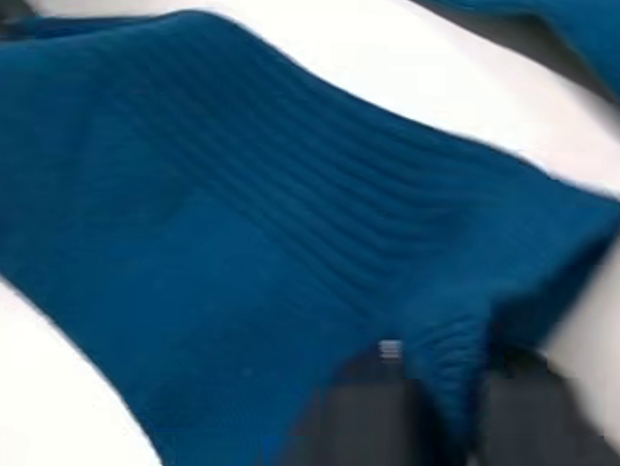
Query: Depth to the surface at column 157, row 393, please.
(A) 7.4cm (B) 22.6cm (C) 12.9cm
Result: (C)
Query: how far is the surface at column 157, row 393 from the surface at column 121, row 141 in real life
(A) 5.9cm (B) 14.6cm (C) 9.3cm
Result: (A)
Query: What's the spatial distance between the surface at column 221, row 281 and the surface at column 484, row 232?
(A) 9.5cm (B) 5.1cm
Result: (B)
Query: Give me the range from the camera to the surface at column 226, row 392.
(A) 25.5cm (B) 12.3cm
Result: (B)
Query: quick q: the surface at column 484, row 232 under 30cm from the cam?
(A) No (B) Yes
Result: (B)
